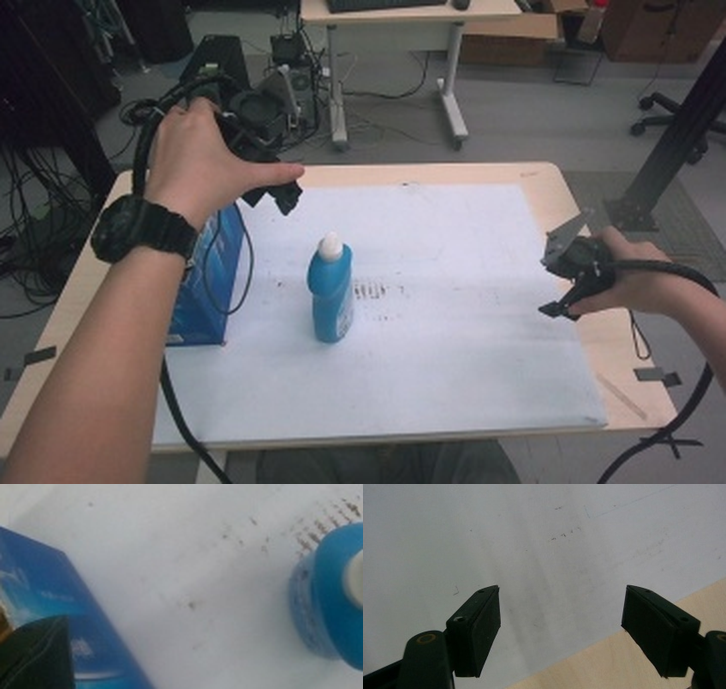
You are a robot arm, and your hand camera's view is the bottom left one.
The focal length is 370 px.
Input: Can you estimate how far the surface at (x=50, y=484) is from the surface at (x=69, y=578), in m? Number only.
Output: 0.124
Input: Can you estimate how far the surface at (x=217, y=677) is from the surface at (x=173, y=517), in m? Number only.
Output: 0.170
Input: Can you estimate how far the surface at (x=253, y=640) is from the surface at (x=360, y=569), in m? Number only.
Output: 0.204
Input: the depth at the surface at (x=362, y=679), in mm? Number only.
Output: 342
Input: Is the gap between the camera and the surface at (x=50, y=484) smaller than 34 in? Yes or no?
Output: yes
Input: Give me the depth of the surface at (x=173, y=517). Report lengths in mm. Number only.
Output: 393
